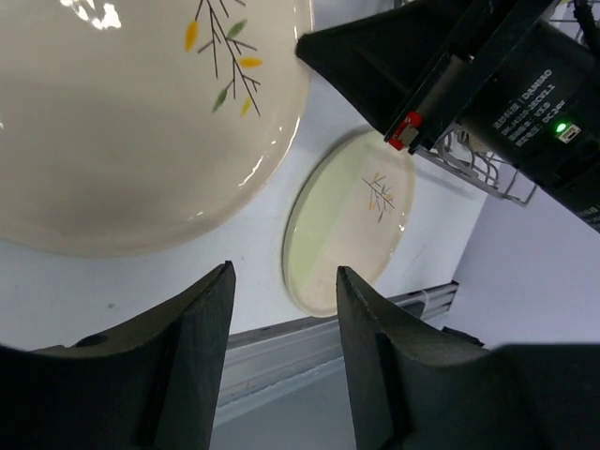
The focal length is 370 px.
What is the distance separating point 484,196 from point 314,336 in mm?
477

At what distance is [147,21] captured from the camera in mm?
171

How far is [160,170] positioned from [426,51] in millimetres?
153

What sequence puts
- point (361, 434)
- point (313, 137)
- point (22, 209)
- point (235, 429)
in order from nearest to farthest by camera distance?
1. point (361, 434)
2. point (22, 209)
3. point (313, 137)
4. point (235, 429)

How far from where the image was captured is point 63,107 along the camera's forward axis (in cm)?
16.1

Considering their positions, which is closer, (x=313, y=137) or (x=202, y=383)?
(x=202, y=383)

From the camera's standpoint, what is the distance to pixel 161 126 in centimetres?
19.3

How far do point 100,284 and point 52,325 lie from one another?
0.110 ft

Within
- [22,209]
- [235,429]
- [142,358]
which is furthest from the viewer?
[235,429]

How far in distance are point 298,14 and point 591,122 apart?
0.160 meters

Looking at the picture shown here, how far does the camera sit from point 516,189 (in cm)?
72.9

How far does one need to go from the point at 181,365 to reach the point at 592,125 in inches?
7.04

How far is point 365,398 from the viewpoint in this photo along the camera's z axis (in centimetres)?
8.5

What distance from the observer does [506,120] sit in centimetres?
16.5

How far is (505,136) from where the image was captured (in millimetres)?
170

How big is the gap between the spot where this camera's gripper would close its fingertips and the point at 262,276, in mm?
186

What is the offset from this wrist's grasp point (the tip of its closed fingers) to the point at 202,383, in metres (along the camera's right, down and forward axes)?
(-0.021, 0.026, -0.048)

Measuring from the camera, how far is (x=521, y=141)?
167mm

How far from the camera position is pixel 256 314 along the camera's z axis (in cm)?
34.6

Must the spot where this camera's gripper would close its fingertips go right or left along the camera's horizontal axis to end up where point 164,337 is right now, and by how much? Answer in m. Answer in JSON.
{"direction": "left", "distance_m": 0.023}

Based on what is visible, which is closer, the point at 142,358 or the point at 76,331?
the point at 142,358

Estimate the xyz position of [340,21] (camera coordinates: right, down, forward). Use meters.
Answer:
(0.033, -0.159, 0.281)

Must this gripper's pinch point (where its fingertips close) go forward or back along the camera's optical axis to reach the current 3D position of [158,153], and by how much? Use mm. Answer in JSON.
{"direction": "forward", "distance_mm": 50}

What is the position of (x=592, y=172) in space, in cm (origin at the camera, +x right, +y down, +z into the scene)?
(12.6, -2.4, 15.6)

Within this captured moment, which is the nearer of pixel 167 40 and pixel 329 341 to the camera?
pixel 167 40

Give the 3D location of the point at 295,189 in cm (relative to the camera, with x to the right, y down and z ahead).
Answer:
(-0.2, -3.3, 31.9)

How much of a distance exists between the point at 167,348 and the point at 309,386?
17.39 inches
